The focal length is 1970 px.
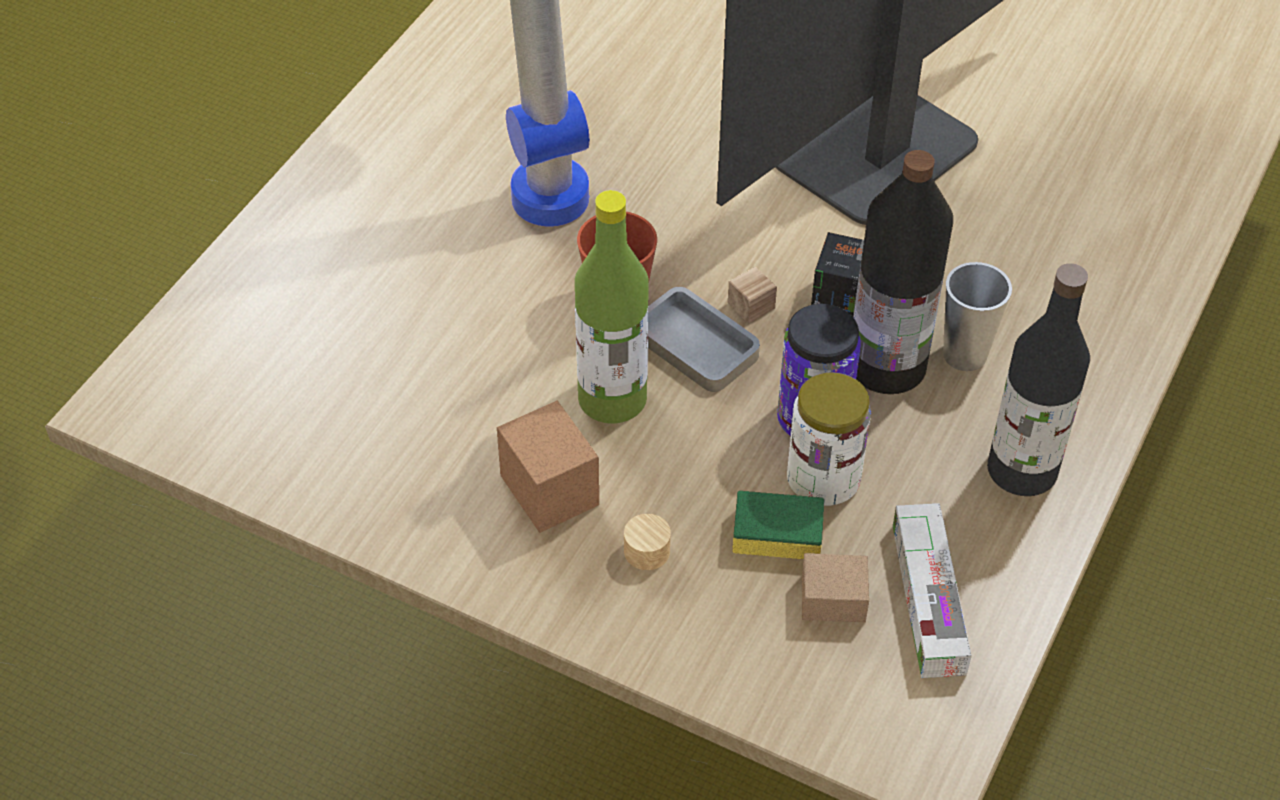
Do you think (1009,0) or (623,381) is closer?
(623,381)

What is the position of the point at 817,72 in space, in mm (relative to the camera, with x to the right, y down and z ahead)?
(197, -363, 2181)

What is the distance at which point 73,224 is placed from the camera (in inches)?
132.11

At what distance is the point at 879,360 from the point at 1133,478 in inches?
40.92

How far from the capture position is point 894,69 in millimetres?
2253

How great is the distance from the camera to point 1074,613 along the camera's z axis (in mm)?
2863

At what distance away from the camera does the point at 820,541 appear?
199.7 centimetres

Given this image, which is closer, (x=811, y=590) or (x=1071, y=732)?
(x=811, y=590)

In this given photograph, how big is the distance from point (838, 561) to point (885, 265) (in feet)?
1.009

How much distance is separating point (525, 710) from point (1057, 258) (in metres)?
0.996

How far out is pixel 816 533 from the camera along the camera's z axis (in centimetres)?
200.3

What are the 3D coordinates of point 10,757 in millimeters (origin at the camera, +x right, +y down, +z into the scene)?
(-866, 492, 2705)

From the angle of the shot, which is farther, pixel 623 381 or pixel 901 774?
pixel 623 381

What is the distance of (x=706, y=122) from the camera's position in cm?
244.1

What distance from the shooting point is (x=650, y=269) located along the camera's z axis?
2189mm

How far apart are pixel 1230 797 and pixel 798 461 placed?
102.8 centimetres

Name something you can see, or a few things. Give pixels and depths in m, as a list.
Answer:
- box [548, 466]: 1.992 m
- bottle [1042, 392]: 1.946 m

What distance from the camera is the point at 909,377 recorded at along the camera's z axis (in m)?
2.148
